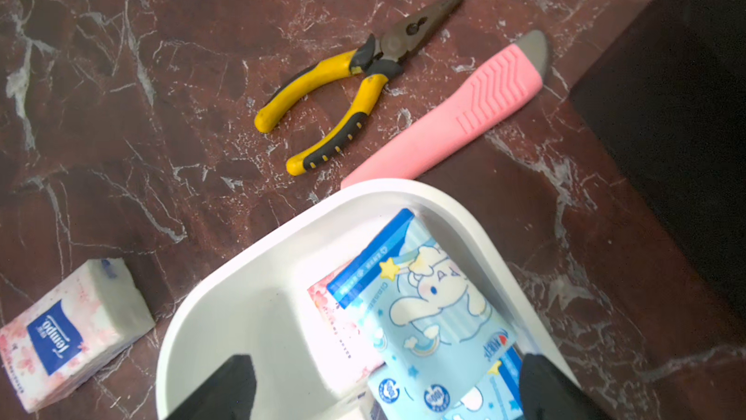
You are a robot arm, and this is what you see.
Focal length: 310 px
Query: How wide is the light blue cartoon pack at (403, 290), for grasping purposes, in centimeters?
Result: about 4.9 cm
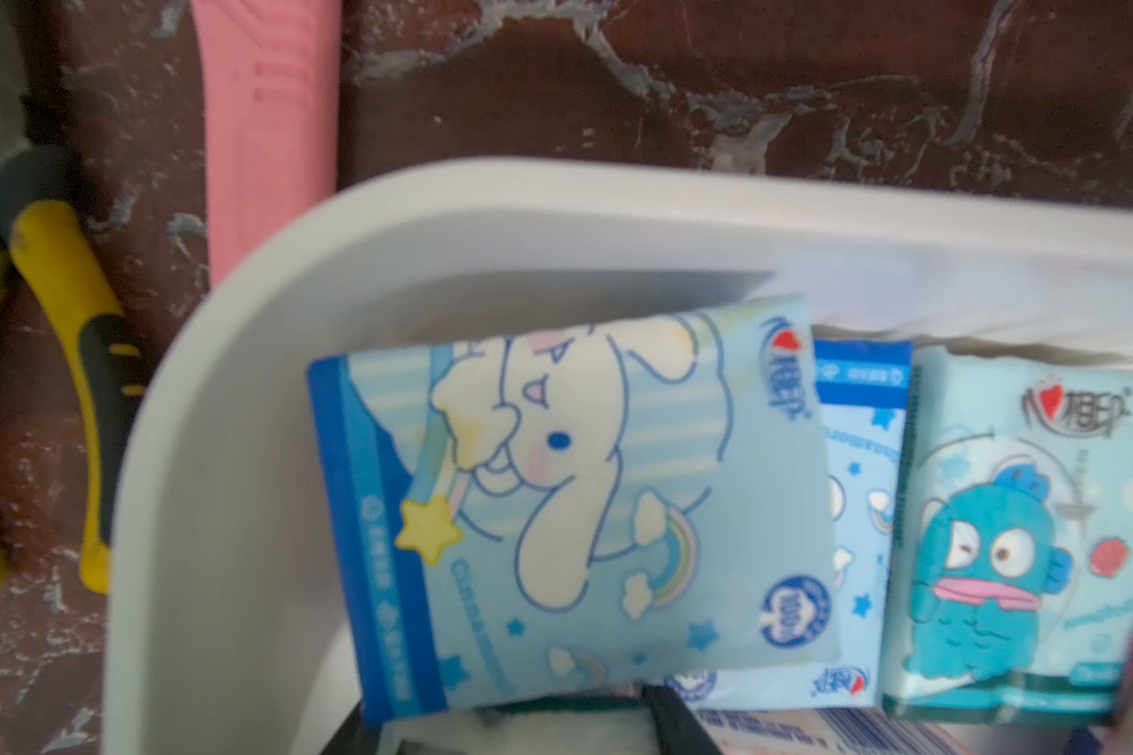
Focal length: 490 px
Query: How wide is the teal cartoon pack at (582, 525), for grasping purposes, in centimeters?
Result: about 4.8 cm
